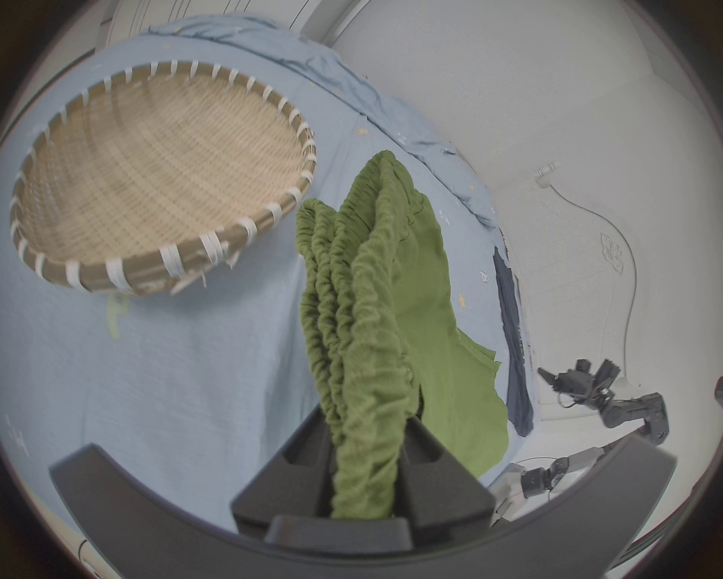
**Question:** Which is more close to camera, the surface at <269, 190> or the surface at <465, 267>?
**Answer:** the surface at <269, 190>

**Question:** Could you tell me how far apart the surface at <490, 178> and the surface at <269, 190> really are in inches? No need to be exact. Spell it out.
**Answer:** seventy-one inches

**Question:** What is the depth value of the surface at <462, 131> in inches? No need to be exact. Spell it out.
**Answer:** forty-six inches

**Question:** What depth does the camera see the surface at <301, 380> at in inches? No need to be exact. Spell it out.
**Answer:** six inches

**Question:** Work out how far the surface at <490, 178> is from the camera's viewpoint. I need it in inches. No need to be exact. Spell it out.
**Answer:** fifty-one inches

**Question:** Report the point-to-point distance between the surface at <404, 140> and the surface at <462, 131>. I need it in inches. No need to be exact. Spell it out.
**Answer:** forty-nine inches

